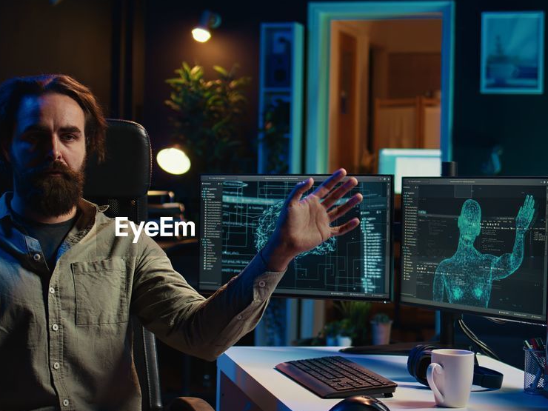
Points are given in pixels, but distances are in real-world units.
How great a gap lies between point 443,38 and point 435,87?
2699 mm

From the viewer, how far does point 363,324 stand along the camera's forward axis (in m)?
4.98

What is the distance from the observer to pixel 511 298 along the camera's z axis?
198 cm

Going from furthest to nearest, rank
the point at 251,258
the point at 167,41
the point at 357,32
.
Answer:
the point at 357,32
the point at 167,41
the point at 251,258

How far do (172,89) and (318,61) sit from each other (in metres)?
0.97

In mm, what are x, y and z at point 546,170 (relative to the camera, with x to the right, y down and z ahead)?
(1670, -213, 5197)

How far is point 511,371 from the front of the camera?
206cm

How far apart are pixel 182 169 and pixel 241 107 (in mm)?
680

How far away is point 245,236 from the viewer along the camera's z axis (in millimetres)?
2407

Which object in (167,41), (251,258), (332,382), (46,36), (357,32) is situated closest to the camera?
(332,382)

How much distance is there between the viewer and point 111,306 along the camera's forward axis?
178cm

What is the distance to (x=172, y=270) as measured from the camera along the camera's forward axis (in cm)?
190

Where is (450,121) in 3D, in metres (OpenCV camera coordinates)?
(1.09, -0.52, 5.21)

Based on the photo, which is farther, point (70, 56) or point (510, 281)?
point (70, 56)

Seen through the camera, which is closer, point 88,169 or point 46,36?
point 88,169

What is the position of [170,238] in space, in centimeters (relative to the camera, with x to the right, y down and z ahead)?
(-53, 17, 421)

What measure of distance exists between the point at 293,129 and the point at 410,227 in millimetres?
3198

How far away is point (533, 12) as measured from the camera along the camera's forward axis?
517cm

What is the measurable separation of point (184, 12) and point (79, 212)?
152 inches

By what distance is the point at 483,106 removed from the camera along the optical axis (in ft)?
17.1

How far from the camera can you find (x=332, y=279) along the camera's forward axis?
2321mm

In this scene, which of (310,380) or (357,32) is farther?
(357,32)

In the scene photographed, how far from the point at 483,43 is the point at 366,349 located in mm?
3394
